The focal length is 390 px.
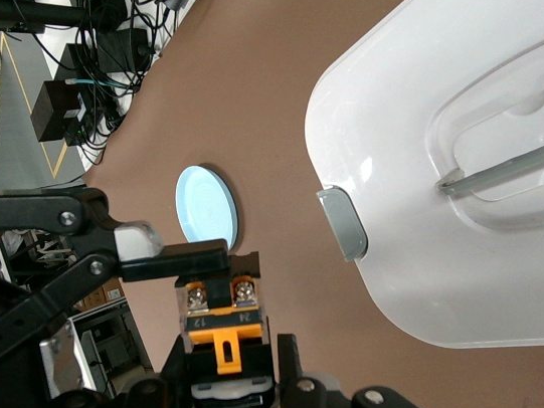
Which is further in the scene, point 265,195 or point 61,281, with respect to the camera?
point 265,195

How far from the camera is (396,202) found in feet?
0.955

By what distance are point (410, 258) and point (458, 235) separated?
41 mm

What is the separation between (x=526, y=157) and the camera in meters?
0.222

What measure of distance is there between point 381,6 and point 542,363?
403 millimetres

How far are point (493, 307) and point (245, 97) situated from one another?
46.1 cm

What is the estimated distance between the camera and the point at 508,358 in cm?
40.8

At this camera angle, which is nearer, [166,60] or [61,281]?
[61,281]

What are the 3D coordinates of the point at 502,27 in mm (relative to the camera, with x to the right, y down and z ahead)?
(129, -99, 222)

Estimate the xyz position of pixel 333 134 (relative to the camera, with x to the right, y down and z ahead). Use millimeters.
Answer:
(49, -56, 316)

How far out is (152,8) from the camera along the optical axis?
0.743m

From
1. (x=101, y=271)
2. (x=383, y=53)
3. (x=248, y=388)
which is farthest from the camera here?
(x=383, y=53)

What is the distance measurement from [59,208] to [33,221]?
0.033ft

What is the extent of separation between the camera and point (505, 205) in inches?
9.46

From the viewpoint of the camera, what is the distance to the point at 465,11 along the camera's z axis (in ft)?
0.764

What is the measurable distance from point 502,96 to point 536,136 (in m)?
0.030

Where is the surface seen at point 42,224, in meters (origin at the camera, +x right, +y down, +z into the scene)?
(-0.083, 0.007, 0.138)

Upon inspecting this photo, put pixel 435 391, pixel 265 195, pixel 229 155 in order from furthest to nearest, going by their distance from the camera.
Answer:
pixel 229 155, pixel 265 195, pixel 435 391

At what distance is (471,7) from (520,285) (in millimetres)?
171

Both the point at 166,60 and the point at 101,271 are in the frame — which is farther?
the point at 166,60

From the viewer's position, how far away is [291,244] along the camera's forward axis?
1.986ft

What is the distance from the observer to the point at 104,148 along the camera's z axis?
3.400 ft

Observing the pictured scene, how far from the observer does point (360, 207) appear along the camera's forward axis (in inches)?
12.35
